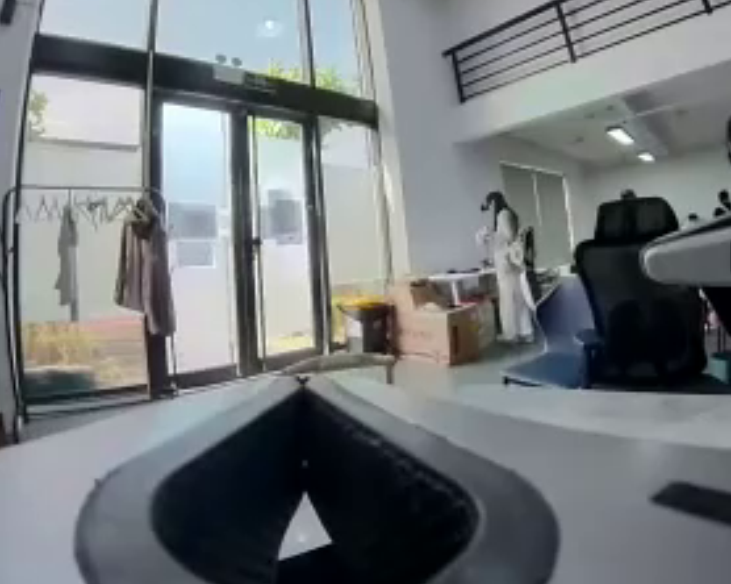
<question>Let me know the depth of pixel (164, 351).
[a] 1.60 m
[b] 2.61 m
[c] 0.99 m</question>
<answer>b</answer>
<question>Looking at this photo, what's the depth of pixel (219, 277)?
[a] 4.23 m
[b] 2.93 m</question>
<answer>b</answer>
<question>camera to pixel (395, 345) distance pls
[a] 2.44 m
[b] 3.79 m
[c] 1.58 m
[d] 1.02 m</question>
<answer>b</answer>
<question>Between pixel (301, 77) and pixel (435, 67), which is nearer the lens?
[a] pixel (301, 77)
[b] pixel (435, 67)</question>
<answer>a</answer>
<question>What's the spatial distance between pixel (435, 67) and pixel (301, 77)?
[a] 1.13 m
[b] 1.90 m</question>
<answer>b</answer>
